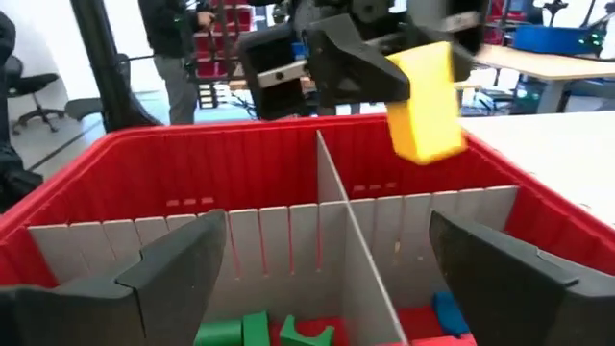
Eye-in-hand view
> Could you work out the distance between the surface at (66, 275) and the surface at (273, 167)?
32.0 centimetres.
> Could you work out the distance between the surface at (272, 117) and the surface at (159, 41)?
213.1 centimetres.
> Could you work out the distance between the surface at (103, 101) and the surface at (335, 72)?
45.8 centimetres.
